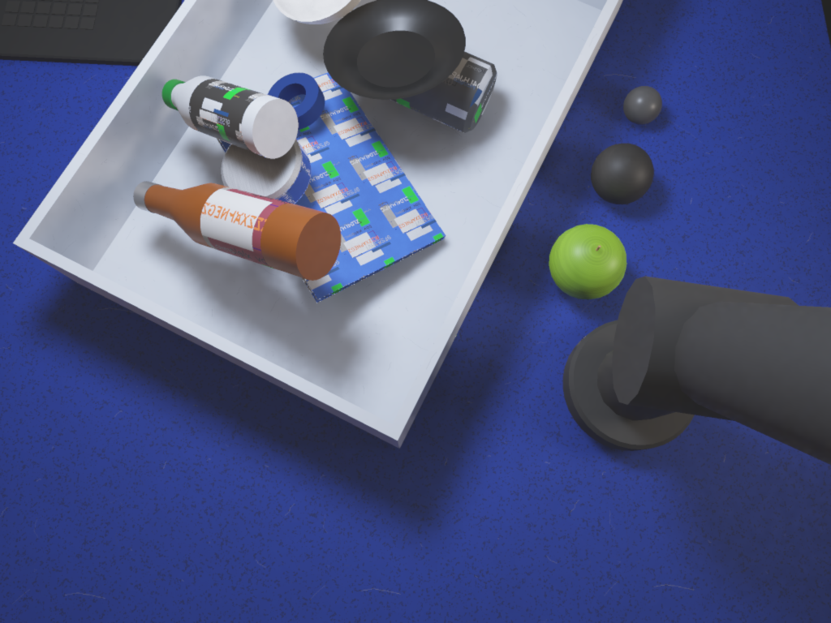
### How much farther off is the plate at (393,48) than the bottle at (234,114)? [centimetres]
10.7 cm

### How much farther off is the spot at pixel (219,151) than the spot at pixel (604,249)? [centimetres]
10.2 cm

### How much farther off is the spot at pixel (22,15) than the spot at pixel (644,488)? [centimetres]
12.5 cm

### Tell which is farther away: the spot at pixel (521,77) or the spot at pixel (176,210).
the spot at pixel (521,77)

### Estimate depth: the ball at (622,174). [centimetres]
69.6 cm

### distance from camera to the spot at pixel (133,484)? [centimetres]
67.0 cm

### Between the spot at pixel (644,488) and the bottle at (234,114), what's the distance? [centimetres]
54.1 cm

